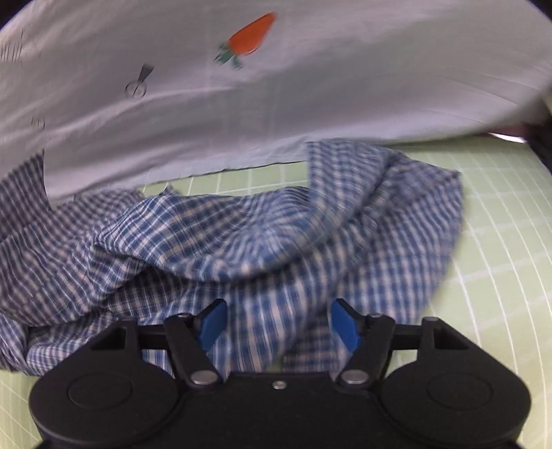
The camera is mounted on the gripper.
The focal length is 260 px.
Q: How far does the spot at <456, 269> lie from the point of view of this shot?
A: 196 mm
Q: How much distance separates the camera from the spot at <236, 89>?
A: 230 mm
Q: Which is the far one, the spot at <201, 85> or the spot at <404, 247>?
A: the spot at <201, 85>
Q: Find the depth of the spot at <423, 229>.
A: 197 mm
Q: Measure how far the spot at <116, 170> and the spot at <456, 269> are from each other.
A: 440 mm
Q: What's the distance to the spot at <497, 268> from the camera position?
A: 187 mm
